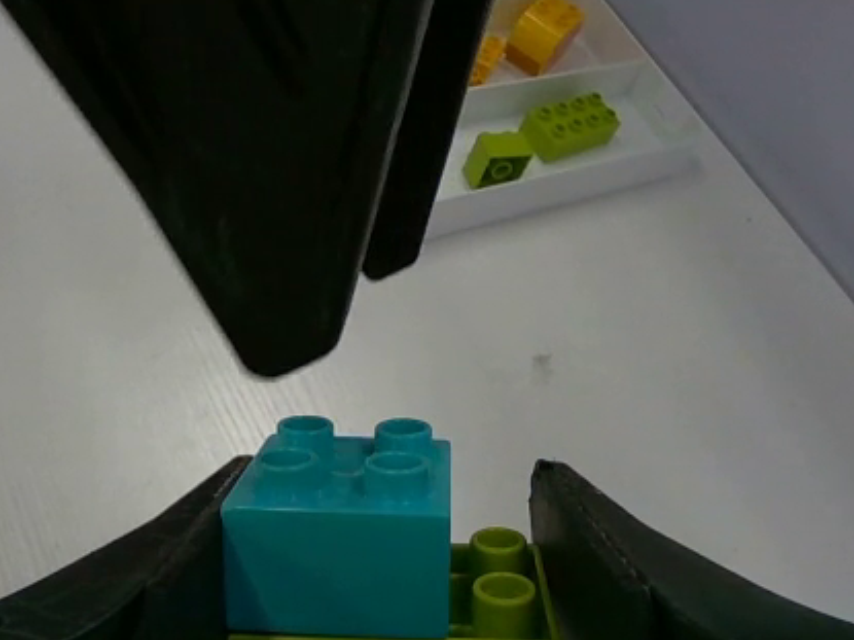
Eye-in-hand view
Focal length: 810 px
Find the true width of the yellow brick at column 548, row 25. (Unit: centimeters)
Looks like 3.6 cm.
Straight-line distance, the yellow brick at column 548, row 25 to the lime green brick at column 564, row 128, in centimeters?
8.9 cm
Order the lime green brick at column 564, row 128 and the white compartmented tray by distance to the camera: which is closest?
Going with the lime green brick.
